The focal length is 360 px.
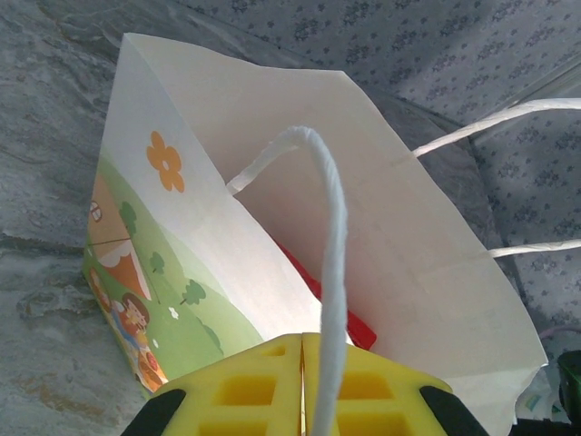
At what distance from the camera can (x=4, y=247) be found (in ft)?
0.980

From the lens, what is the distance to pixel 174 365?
0.767 feet

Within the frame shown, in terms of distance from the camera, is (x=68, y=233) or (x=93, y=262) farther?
(x=68, y=233)

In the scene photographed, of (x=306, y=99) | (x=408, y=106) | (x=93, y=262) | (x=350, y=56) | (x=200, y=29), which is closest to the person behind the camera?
(x=306, y=99)

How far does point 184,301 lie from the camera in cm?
18.5

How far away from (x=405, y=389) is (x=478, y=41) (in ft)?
2.544

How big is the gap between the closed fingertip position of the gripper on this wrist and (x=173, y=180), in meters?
0.092

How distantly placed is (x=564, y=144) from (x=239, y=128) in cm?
80.9

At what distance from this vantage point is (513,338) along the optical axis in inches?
8.13

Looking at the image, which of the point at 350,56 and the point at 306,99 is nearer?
the point at 306,99

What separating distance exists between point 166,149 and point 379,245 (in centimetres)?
16.3

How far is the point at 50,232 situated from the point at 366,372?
345mm

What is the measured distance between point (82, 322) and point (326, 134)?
26.4 centimetres

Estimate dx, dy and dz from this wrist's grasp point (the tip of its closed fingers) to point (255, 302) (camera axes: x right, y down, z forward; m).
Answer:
(-0.017, -0.001, 0.051)

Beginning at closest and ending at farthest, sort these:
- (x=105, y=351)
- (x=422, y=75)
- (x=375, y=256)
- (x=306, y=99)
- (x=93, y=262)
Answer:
(x=306, y=99) → (x=375, y=256) → (x=93, y=262) → (x=105, y=351) → (x=422, y=75)

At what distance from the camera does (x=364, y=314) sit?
0.280 m

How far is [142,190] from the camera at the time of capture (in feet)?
0.562

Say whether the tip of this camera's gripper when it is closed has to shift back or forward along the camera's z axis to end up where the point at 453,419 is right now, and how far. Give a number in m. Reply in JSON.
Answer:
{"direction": "back", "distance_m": 0.039}

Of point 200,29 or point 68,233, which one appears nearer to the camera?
point 68,233

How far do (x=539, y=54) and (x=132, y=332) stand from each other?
86.4 centimetres

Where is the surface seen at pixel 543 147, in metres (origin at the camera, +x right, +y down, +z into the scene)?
(0.550, -0.157, 0.779)

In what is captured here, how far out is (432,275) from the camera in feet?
0.782

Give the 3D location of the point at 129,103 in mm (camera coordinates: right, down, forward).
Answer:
(-71, -49, 151)

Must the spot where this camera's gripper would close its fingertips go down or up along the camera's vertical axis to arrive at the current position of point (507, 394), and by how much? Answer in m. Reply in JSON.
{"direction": "down", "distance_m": 0.066}

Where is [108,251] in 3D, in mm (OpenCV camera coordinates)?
(-128, 22, 242)

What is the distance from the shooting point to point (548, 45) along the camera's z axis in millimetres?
689

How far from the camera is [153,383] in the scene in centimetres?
27.8
